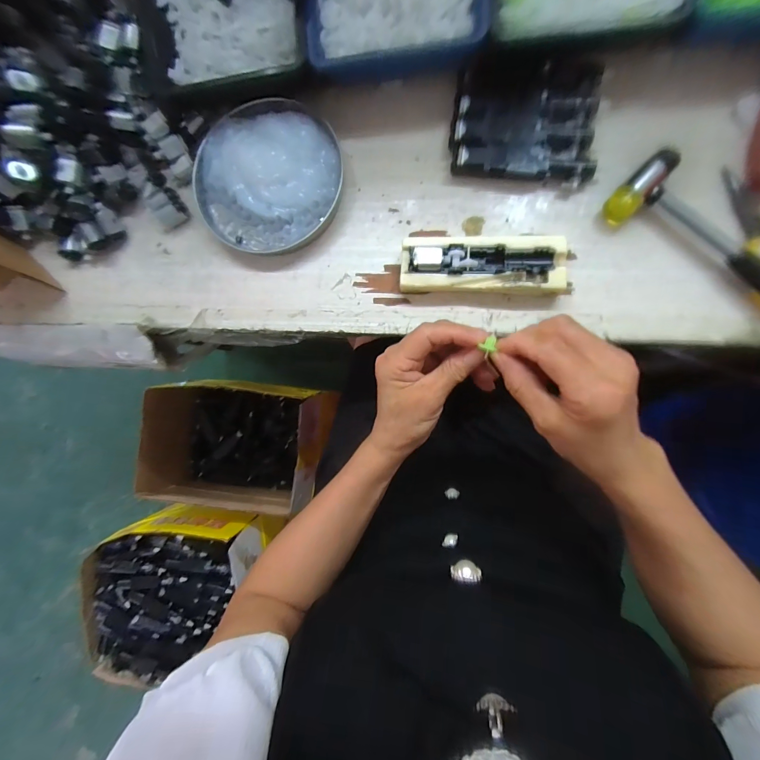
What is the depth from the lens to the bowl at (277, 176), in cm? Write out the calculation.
Edges: (268, 98), (268, 255)
Real size parallel to the image plane ≈ 15.0 cm
Size in pixels = 255 − 98 = 157 px
Focal length ≈ 350 px
Distance from the camera = focal length × real size ÷ size in pixels = 350 × 15.0 ÷ 157 = 33.4 cm
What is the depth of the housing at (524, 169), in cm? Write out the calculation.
Edges: (452, 155), (595, 171)
Real size parallel to the image plane ≈ 12.6 cm
Size in pixels = √((595 − 452)² + (171 − 155)²) = 144 px
Distance from the camera = focal length × real size ÷ size in pixels = 350 × 12.6 ÷ 144 = 30.6 cm
